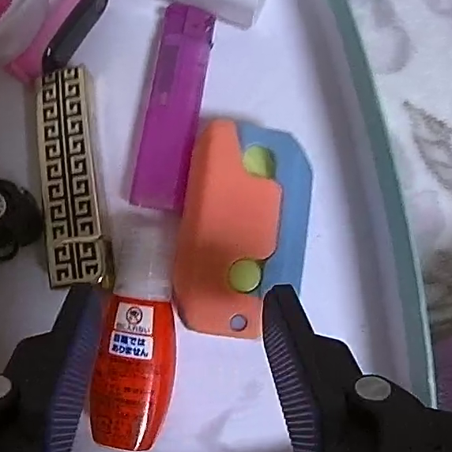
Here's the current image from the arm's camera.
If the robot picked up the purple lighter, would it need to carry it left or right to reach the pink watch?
left
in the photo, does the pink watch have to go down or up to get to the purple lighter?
down
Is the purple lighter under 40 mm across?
Yes
